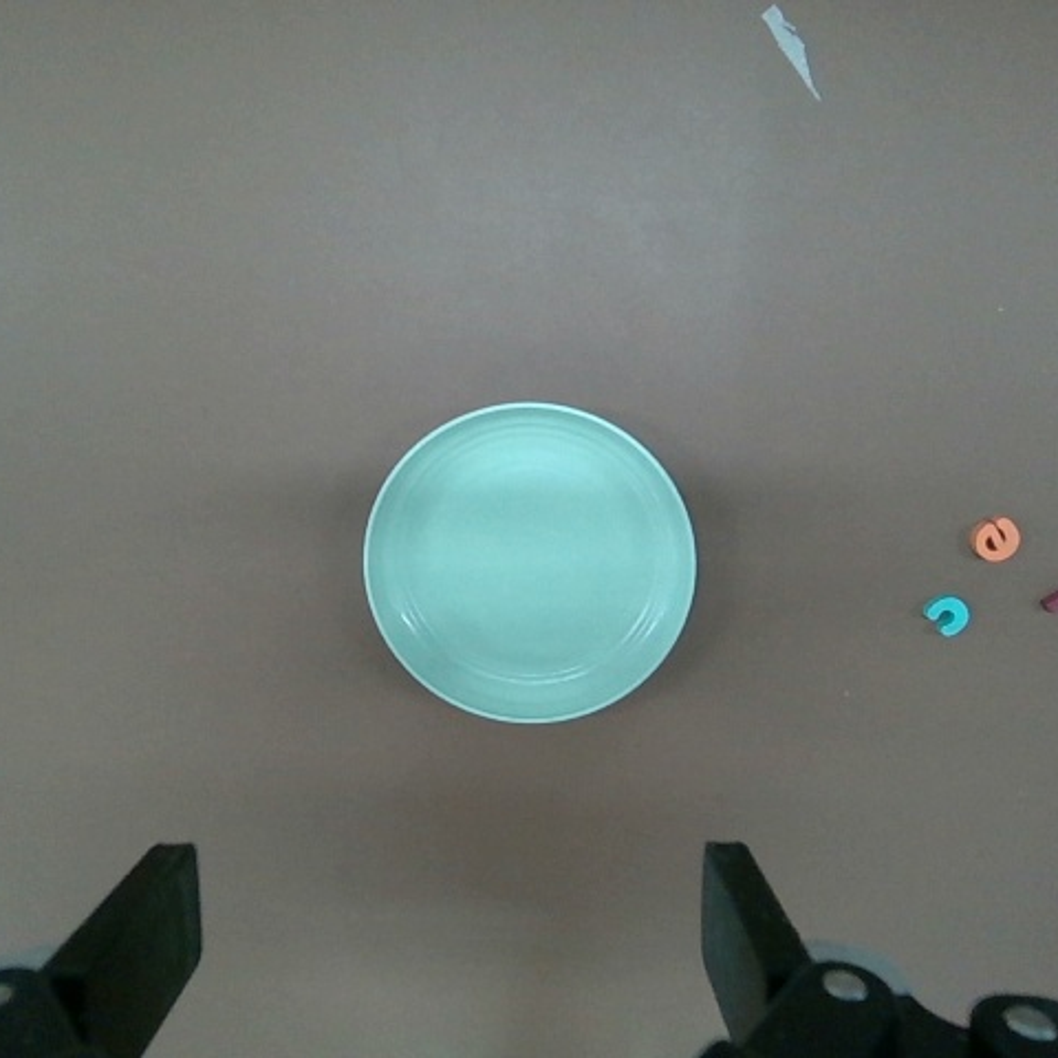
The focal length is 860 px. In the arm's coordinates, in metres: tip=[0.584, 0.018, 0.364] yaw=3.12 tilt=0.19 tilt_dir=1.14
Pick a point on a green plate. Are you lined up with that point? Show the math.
Green plate: at (530, 563)
Going straight down, the gripper lands at: (535, 486)
Gap right in the picture ≈ -0.004 m
Gap up in the picture ≈ -0.048 m
Picture right, in the arm's axes = (cos(yaw), sin(yaw)) = (cos(3.12), sin(3.12)) = (-1.000, 0.022)
Picture up, in the arm's axes = (-sin(yaw), cos(yaw)) = (-0.022, -1.000)
Move = gap right · picture right + gap up · picture up = -0.004 · (-1.000, 0.022) + (-0.048) · (-0.022, -1.000) = (0.005, 0.048) m
Target = tip + move = (0.584, 0.018) + (0.005, 0.048) = (0.589, 0.066) m
Length of the move = √(0.005² + 0.048²) = 0.048 m
Lined up (within 0.02 m)? 0.048 ≥ 0.02, so no
